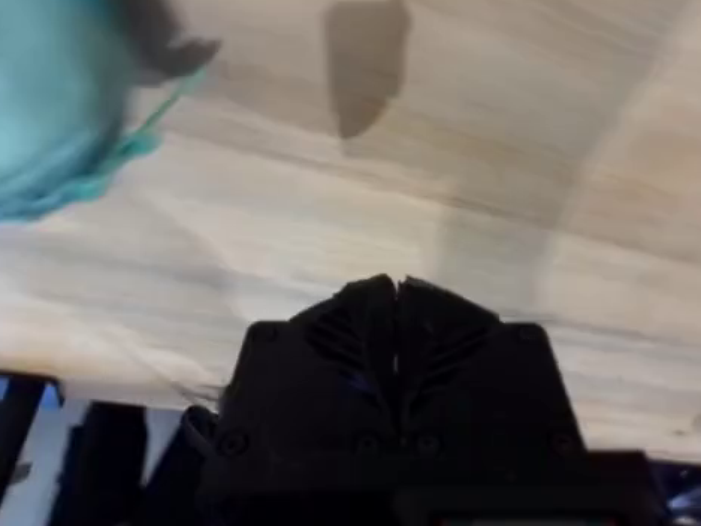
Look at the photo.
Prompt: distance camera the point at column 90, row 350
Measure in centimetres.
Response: About 40.3 centimetres

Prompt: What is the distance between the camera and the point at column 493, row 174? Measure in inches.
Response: About 10.0 inches

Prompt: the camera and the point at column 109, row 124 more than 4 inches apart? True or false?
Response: True

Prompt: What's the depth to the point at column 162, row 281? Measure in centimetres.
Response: About 33.2 centimetres

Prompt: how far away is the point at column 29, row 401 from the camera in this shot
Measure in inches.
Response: About 16.8 inches

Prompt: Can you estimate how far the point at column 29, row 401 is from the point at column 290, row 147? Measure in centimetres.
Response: About 31.9 centimetres

